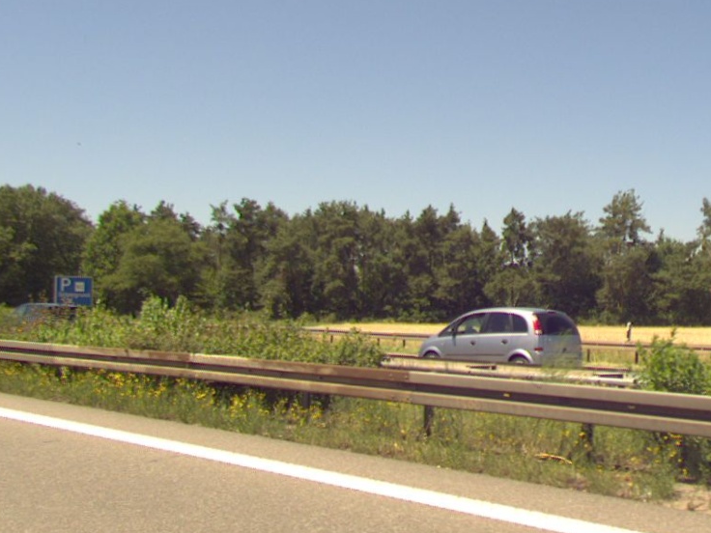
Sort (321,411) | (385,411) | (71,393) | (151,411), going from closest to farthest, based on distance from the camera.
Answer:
(385,411) < (151,411) < (321,411) < (71,393)

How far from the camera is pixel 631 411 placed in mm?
7239

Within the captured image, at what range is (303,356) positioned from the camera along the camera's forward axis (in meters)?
11.2

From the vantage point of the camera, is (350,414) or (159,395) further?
(159,395)

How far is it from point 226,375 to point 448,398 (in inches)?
146

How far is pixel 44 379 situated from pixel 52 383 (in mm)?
359

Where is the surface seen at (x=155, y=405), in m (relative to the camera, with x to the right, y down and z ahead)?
(-2.29, 1.58, 11.87)

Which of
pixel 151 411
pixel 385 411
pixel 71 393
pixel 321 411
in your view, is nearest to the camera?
pixel 385 411

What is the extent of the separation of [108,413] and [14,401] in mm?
2582

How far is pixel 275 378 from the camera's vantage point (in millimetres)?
10869

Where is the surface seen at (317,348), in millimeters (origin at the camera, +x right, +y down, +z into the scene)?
(-426, 967, 11986)

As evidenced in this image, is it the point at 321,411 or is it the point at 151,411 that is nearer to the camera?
the point at 151,411

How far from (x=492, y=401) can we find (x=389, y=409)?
2494mm

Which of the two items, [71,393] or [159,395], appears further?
[71,393]

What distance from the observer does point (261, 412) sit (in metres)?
12.0

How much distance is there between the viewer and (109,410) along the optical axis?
12.8 m

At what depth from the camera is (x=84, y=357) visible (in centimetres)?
1460

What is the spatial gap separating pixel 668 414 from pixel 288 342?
24.0 feet

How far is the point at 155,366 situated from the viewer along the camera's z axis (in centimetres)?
1300

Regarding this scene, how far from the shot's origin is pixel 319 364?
10235 millimetres

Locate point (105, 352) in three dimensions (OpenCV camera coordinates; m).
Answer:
(-3.34, 1.15, 13.97)

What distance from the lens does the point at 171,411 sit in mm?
11861

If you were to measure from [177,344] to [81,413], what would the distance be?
4.59ft
